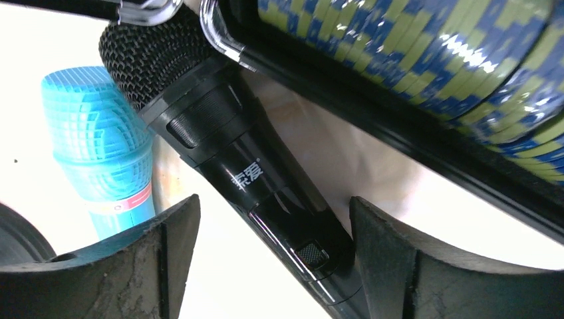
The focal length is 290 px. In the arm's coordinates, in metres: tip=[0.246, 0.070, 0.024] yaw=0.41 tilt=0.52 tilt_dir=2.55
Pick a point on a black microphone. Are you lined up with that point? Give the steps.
Black microphone: at (247, 174)
Spot straight below the gripper: (274, 201)
Error right in the image: about -0.002 m
Error up in the image: about 0.029 m
Image right, in the arm's axes = (cos(yaw), sin(yaw)) = (cos(0.41), sin(0.41)) = (0.917, 0.399)
Image up, in the arm's axes = (-sin(yaw), cos(yaw)) = (-0.399, 0.917)
Move = error right * image right + error up * image up = -0.002 * (0.917, 0.399) + 0.029 * (-0.399, 0.917) = (-0.013, 0.026) m
Goal = tip + move = (0.246, 0.070) + (-0.013, 0.026) = (0.233, 0.096) m
Length of the move = sqrt((-0.013)^2 + 0.026^2) = 0.029 m
Lined up (within 0.02 m)? 0.029 >= 0.02, so no
